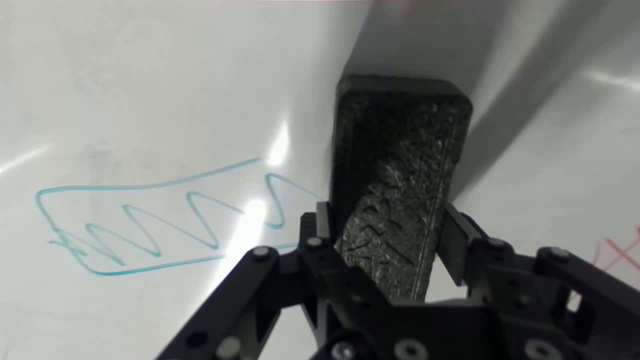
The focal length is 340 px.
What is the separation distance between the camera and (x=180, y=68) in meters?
0.155

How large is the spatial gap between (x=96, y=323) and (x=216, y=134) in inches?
6.86

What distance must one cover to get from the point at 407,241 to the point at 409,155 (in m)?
0.040

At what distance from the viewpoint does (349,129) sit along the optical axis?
132 millimetres

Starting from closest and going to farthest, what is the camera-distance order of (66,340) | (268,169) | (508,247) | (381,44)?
(508,247) < (381,44) < (268,169) < (66,340)

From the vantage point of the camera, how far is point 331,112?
16.3 cm

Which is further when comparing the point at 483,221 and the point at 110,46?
the point at 483,221

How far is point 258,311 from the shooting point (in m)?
0.104

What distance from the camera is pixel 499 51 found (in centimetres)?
14.6

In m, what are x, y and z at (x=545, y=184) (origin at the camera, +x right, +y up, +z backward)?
(0.117, -0.003, -0.174)

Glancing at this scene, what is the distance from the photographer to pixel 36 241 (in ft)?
0.676

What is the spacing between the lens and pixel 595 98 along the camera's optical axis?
0.153 meters

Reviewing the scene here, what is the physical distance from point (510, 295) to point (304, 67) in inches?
4.61

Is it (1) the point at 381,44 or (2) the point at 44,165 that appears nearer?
(1) the point at 381,44

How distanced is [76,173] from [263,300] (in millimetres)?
141

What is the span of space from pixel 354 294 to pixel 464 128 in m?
0.079

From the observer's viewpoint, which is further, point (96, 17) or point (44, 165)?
point (44, 165)

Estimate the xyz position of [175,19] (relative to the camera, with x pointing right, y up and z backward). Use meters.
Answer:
(-0.059, 0.068, -0.145)

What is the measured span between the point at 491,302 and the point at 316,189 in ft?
0.354

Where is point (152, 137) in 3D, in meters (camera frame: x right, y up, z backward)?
(-0.082, 0.021, -0.172)

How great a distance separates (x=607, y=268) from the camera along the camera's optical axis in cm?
19.5

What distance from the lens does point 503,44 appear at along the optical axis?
5.70 inches

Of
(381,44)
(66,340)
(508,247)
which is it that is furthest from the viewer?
(66,340)
